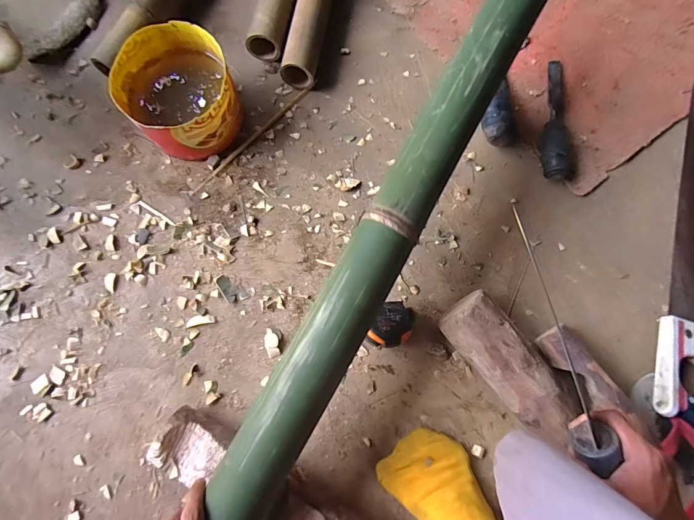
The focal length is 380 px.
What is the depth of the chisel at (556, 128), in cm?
56.7
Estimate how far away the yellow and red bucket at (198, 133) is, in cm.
54.1
